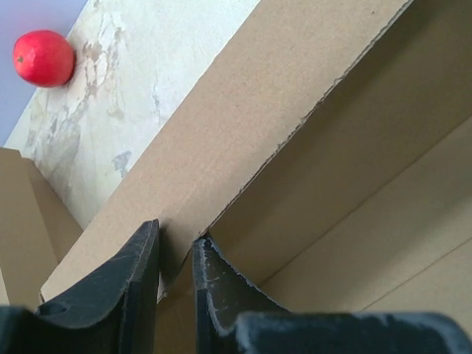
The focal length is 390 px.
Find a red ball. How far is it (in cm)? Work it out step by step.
Pixel: (43, 56)
Edges: (13, 58), (74, 58)
Apparent span = 74 - 13 = 61 px
Real span: about 7.8 cm
Distance = focal length * real span / apparent span = 390 * 7.8 / 61 = 49.9 cm
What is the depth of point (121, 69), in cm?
47.4
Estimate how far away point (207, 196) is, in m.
0.13
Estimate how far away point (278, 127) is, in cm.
12.0
